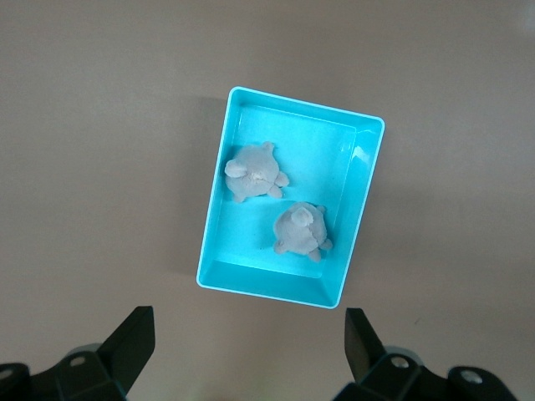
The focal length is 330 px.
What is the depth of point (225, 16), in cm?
55.2
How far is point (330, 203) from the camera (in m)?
0.62
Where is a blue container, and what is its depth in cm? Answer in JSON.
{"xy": [326, 150], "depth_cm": 60.3}
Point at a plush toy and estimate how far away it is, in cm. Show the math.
Position in the image: (253, 173)
Endpoints: (226, 179), (278, 168)
Apparent span = sqrt((278 - 226)^2 + (179 - 168)^2) = 53 px
Physical span: about 9.0 cm
Depth = focal length * physical span / apparent span = 330 * 9.0 / 53 = 56.0 cm
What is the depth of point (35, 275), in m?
0.61
